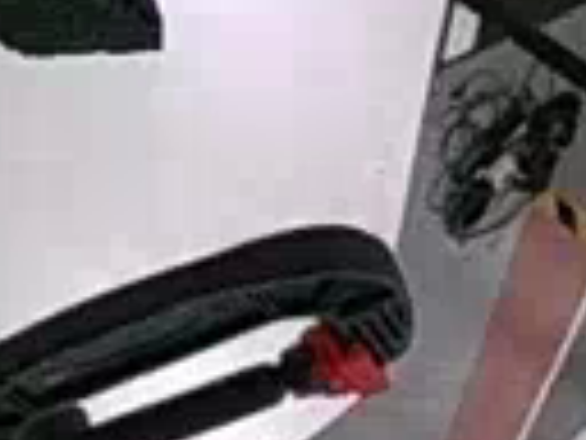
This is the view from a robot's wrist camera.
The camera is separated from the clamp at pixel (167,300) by 21.3 cm.
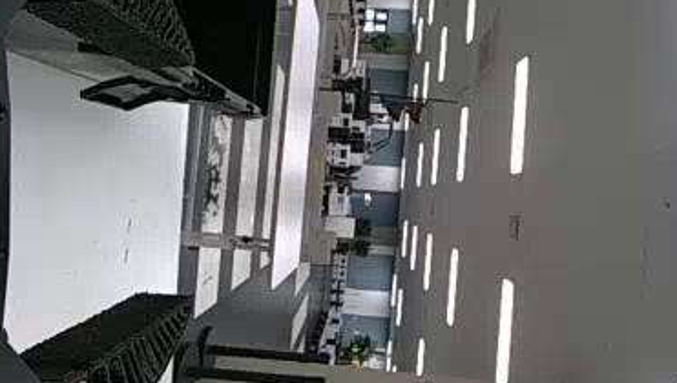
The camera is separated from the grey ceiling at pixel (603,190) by 274.9 cm.
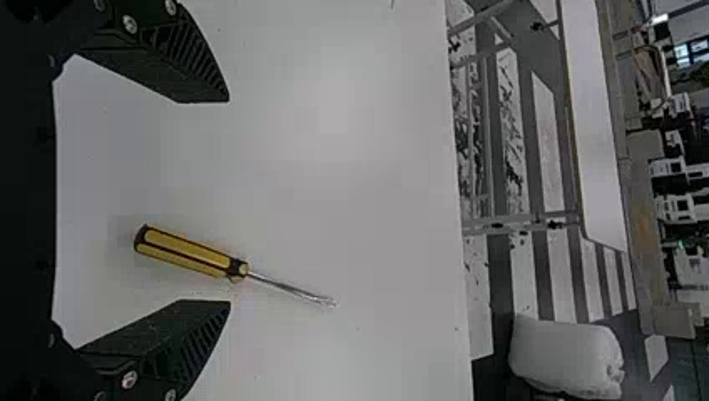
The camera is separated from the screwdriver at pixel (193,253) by 25.3 cm.
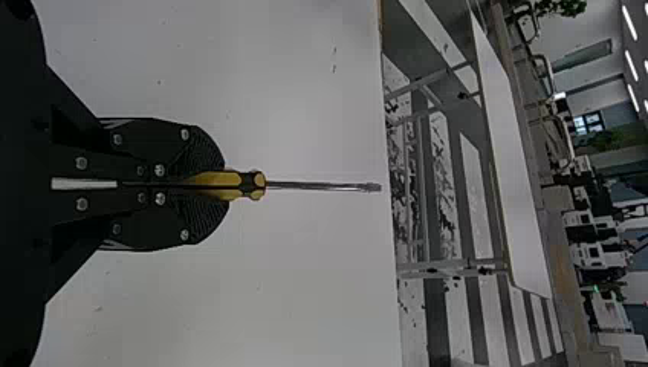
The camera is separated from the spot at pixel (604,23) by 784.7 cm.
